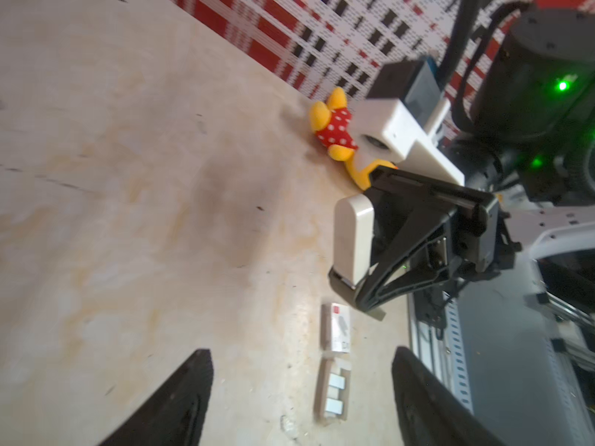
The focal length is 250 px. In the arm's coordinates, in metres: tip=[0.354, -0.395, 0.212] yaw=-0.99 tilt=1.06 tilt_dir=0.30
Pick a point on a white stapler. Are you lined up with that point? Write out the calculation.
White stapler: at (351, 236)
Going straight down, the gripper lands at: (207, 372)
Error right in the picture ~ 0.047 m
Error up in the picture ~ 0.070 m
Picture right, in the arm's axes = (cos(yaw), sin(yaw)) = (cos(-0.99), sin(-0.99)) = (0.549, -0.836)
Picture up, in the arm's axes = (-sin(yaw), cos(yaw)) = (0.836, 0.549)
Move = error right * picture right + error up * picture up = 0.047 * (0.549, -0.836) + 0.070 * (0.836, 0.549) = (0.084, -0.001) m
New position = tip + move = (0.354, -0.395) + (0.084, -0.001) = (0.438, -0.396) m
Distance to move = sqrt(0.084**2 + (-0.001)**2) = 0.084 m
Lined up (within 0.02 m)? 0.084 >= 0.02, so no
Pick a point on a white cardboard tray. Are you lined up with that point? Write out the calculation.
White cardboard tray: at (336, 393)
Going straight down, the gripper lands at: (207, 372)
Error right in the picture ~ 0.155 m
Error up in the picture ~ -0.021 m
Picture right, in the arm's axes = (cos(yaw), sin(yaw)) = (cos(-0.99), sin(-0.99)) = (0.549, -0.836)
Picture up, in the arm's axes = (-sin(yaw), cos(yaw)) = (0.836, 0.549)
Move = error right * picture right + error up * picture up = 0.155 * (0.549, -0.836) + (-0.021) * (0.836, 0.549) = (0.068, -0.141) m
New position = tip + move = (0.354, -0.395) + (0.068, -0.141) = (0.422, -0.536) m
Distance to move = sqrt(0.068**2 + (-0.141)**2) = 0.157 m
Lined up (within 0.02 m)? 0.157 >= 0.02, so no
